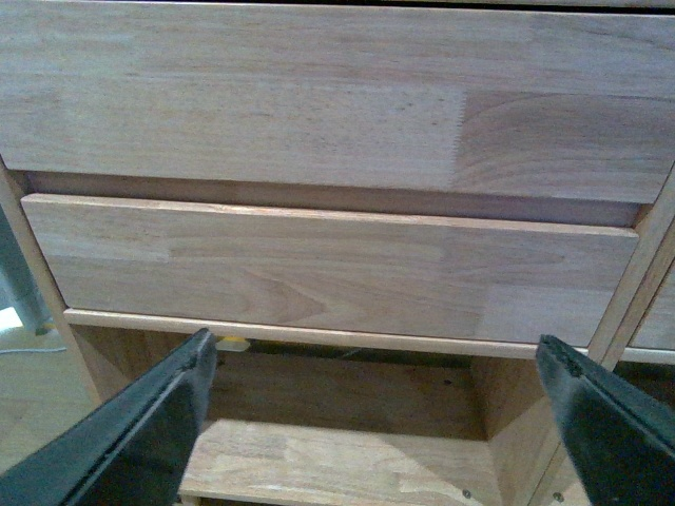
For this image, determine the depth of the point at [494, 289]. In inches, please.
~15.4in
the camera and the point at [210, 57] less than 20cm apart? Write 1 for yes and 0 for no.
0
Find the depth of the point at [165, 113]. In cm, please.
~32.7cm
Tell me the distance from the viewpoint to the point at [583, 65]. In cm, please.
~28.4cm
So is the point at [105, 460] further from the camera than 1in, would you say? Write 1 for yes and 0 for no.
1
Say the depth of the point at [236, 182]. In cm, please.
~36.2cm
